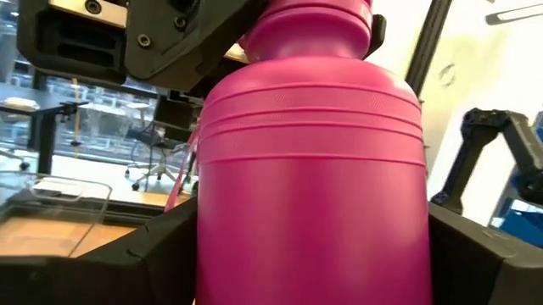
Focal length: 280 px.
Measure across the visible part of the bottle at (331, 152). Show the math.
True size ≈ 6.4 cm
Endpoints: (198, 152), (423, 152)
Size in the image = 423 - 198 = 225 px
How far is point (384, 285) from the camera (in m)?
0.062
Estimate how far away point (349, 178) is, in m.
0.064
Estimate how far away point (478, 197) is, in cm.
272.2
